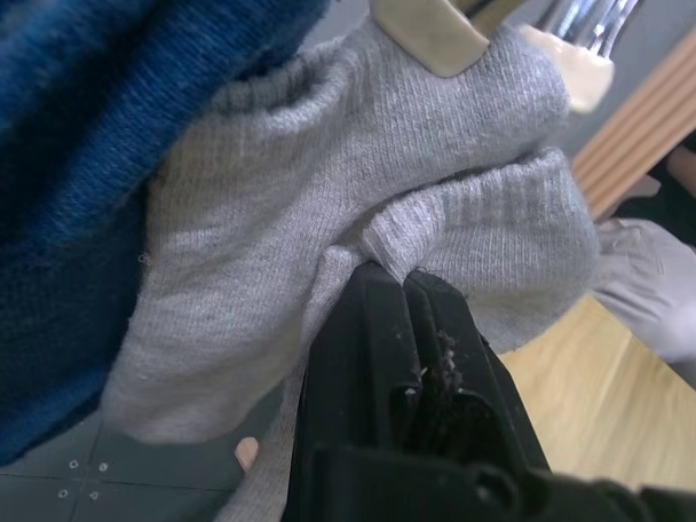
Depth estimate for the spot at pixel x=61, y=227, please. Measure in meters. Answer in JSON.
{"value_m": 0.063}
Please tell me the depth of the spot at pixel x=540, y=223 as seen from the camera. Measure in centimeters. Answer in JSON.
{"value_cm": 9.3}
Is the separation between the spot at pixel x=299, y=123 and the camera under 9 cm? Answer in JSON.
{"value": true}
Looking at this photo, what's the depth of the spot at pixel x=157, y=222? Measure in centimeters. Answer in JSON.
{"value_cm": 7.5}
